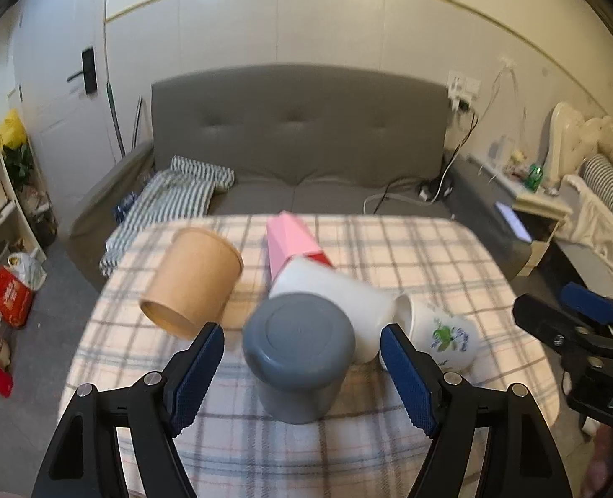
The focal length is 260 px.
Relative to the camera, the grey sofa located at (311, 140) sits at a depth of 86.0 cm.
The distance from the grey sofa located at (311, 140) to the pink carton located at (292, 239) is 69.8 cm.
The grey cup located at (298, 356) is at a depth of 12.9 cm.
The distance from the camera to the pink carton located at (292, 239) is 27.2 cm.
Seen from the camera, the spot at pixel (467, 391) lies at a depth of 6.2 cm.
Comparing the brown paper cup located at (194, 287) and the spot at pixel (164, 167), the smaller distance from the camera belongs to the brown paper cup located at (194, 287).
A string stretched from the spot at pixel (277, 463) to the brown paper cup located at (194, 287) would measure 16.4 cm.
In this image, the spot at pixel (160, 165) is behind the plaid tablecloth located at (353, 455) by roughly 73.8 cm.
